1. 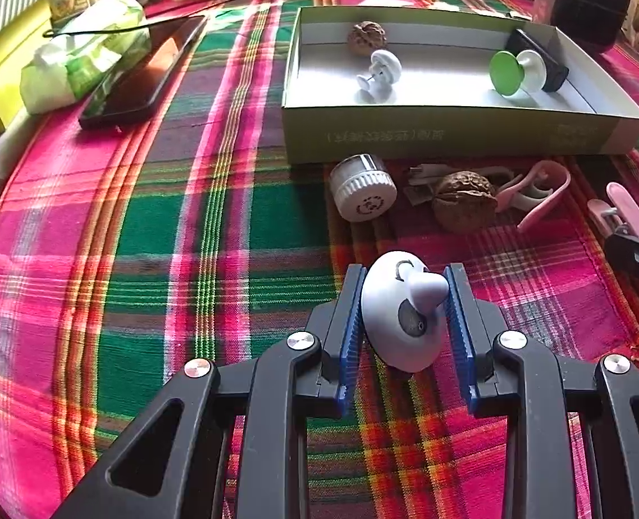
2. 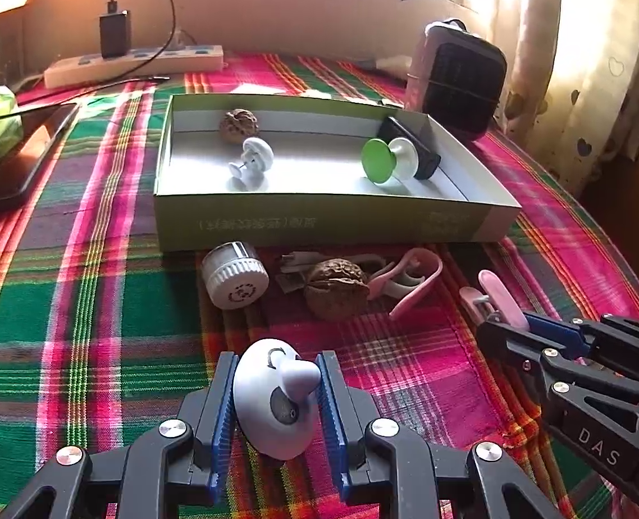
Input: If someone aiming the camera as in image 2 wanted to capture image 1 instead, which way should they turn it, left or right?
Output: left
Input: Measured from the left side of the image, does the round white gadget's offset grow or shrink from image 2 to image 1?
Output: grow
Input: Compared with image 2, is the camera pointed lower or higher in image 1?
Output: lower
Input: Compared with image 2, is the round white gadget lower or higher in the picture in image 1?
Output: higher
